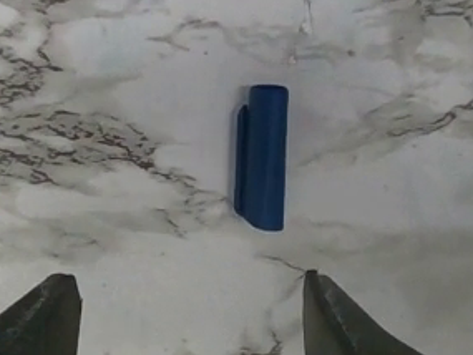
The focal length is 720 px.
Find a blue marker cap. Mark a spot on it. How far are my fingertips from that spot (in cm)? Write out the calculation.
Where the fingertips would meet: at (188, 288), depth ≈ 14.9 cm
Blue marker cap: at (261, 158), depth ≈ 20.3 cm
Ahead = object depth - fingertip depth = 20.3 - 14.9 = 5.4 cm
Right of the fingertips ≈ 1.8 cm
Down from the fingertips ≈ -3.0 cm
Total distance = sqrt(ahead^2 + right^2 + down^2) = sqrt(5.4^2 + 1.8^2 + (-3.0)^2) = 6.4 cm
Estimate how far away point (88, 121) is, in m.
0.202
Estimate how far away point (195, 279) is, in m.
0.223
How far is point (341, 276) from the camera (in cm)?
23.1
